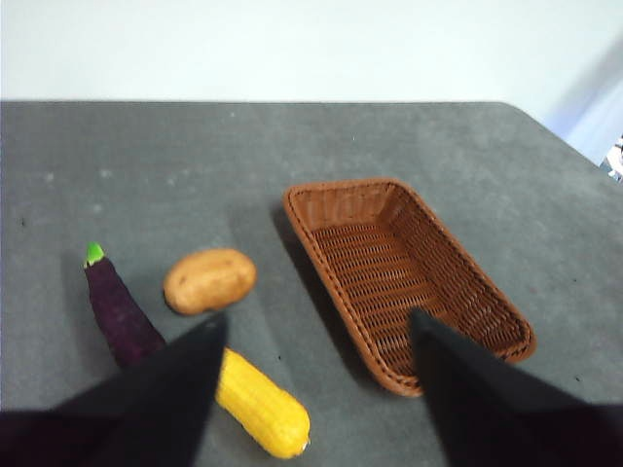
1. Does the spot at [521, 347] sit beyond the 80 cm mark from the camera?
no
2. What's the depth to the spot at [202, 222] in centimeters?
56.2 cm
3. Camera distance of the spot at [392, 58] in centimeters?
88.5 cm
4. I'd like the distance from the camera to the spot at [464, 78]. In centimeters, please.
100.3 cm
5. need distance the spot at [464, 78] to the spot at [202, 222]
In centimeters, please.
73.2 cm
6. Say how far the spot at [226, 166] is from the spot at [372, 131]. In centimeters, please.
31.9 cm
